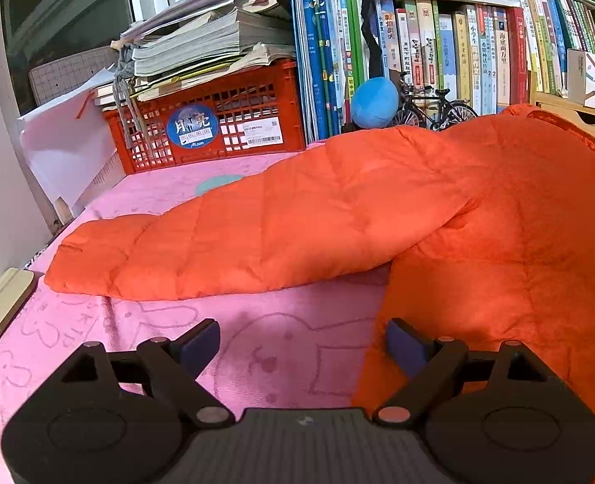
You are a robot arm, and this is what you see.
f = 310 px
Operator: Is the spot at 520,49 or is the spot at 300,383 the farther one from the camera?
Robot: the spot at 520,49
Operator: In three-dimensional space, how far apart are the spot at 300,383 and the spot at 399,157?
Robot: 6.2 inches
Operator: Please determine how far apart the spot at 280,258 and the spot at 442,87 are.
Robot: 15.5 inches
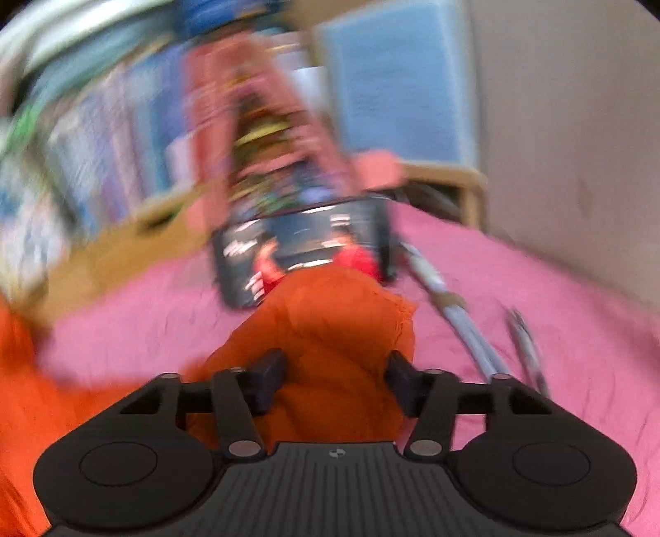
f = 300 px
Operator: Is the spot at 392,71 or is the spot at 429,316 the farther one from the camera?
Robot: the spot at 392,71
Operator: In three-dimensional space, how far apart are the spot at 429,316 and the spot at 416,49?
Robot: 9.8 inches
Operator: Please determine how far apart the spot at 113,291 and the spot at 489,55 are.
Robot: 20.6 inches
